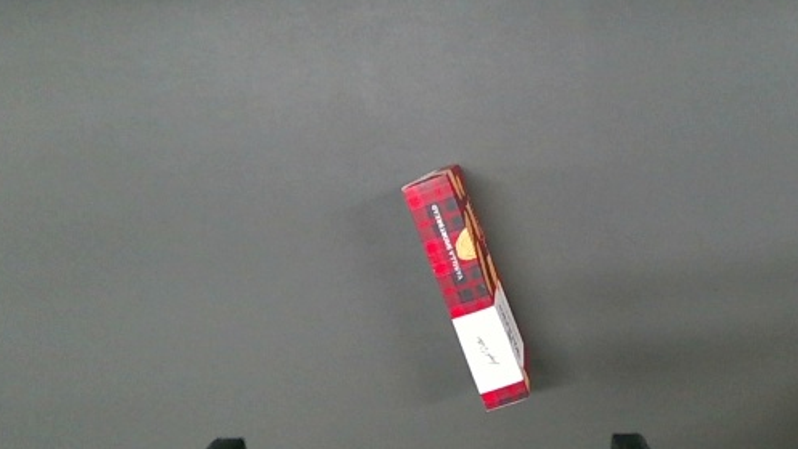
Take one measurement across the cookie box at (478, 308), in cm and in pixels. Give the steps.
Physical size ~ 21.4 cm
Edge pixels: (429, 175), (514, 402)
Size in pixels = sqrt((514 - 429)**2 + (402 - 175)**2) = 242 px
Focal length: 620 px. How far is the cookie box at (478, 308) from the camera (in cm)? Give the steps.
Distance from the camera = focal length * physical size / size in pixels = 620 * 21.4 / 242 = 54.8 cm
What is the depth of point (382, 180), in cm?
62.9
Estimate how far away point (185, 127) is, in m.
0.632
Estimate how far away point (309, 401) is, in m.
0.676
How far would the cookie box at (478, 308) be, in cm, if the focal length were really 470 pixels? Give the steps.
Distance from the camera = focal length * physical size / size in pixels = 470 * 21.4 / 242 = 41.6 cm
